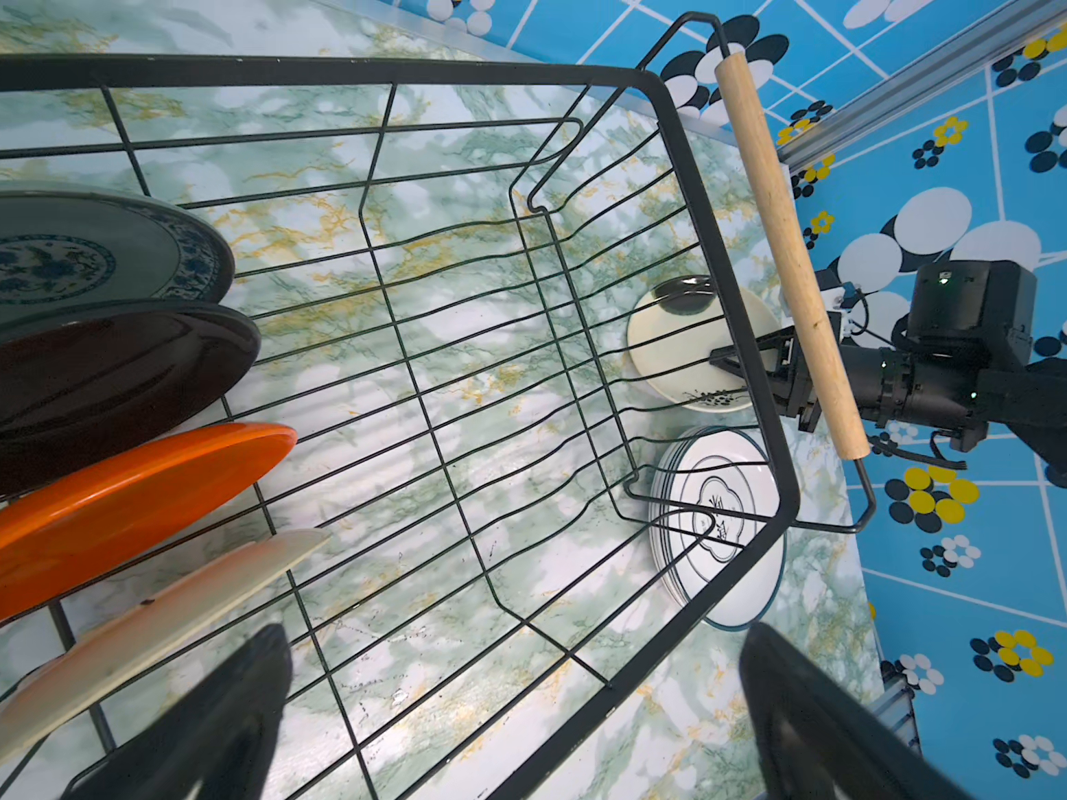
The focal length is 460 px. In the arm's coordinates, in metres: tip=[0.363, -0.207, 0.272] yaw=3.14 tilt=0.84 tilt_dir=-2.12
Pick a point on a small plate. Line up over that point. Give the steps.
Small plate: pixel (79, 232)
Going straight down, the gripper lands at: (318, 541)
Offset right in the image ≈ -0.118 m
Offset up in the image ≈ 0.130 m
Image right, in the arm's axes = (cos(yaw), sin(yaw)) = (cos(3.14), sin(3.14)) = (-1.000, 0.002)
Image up, in the arm's axes = (-sin(yaw), cos(yaw)) = (-0.002, -1.000)
Move = offset right × image right + offset up × image up = -0.118 × (-1.000, 0.002) + 0.130 × (-0.002, -1.000) = (0.118, -0.130) m
New position = tip + move = (0.363, -0.207) + (0.118, -0.130) = (0.481, -0.337) m
Distance to move = √(0.118² + (-0.130)²) = 0.176 m
Lined up already (within 0.02 m)? 0.176 ≥ 0.02, so no
